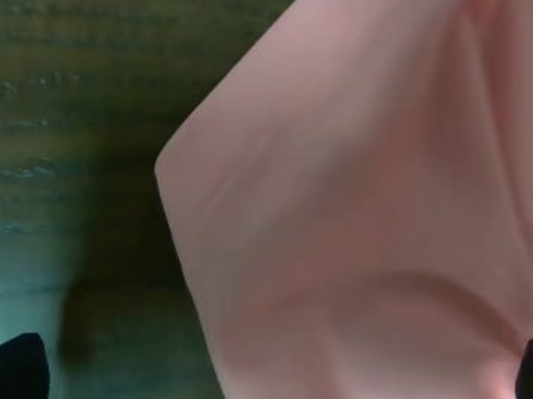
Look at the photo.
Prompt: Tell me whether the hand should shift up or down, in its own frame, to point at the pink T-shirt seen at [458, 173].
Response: up

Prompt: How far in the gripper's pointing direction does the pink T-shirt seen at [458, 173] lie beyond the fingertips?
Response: 0.038 m

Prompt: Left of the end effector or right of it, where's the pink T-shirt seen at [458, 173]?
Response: right

